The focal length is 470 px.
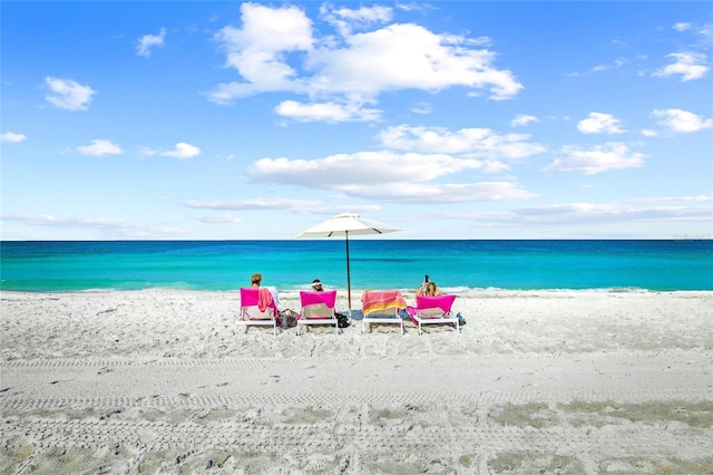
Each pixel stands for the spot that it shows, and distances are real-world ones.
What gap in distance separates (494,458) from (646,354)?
14.3 feet

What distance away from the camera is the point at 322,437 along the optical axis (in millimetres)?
4148

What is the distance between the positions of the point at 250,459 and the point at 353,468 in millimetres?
834

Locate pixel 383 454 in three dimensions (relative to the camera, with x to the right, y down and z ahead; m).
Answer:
(0.22, 1.76, 3.86)

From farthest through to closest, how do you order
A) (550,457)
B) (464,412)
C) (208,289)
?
(208,289), (464,412), (550,457)

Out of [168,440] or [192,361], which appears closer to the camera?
[168,440]

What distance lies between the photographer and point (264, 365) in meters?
6.36

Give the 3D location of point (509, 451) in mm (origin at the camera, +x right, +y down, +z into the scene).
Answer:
(1262, 1758, 3908)

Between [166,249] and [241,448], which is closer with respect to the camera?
[241,448]

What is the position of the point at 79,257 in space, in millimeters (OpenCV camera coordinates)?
(-29810, 2099, 51062)

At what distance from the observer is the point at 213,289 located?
2073 centimetres

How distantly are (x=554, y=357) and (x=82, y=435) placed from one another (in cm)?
580

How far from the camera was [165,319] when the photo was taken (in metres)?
9.38

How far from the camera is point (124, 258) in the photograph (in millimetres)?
48906

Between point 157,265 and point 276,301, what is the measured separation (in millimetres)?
31341

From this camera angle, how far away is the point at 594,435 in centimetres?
417

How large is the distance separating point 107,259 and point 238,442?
48.2m

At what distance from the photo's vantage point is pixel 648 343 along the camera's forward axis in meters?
7.43

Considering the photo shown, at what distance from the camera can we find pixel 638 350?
7.06 meters

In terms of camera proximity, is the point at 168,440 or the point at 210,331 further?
the point at 210,331

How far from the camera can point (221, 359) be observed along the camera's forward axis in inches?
261

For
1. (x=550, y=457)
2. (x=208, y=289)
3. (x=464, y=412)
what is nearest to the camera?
(x=550, y=457)

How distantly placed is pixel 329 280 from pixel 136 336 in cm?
1740
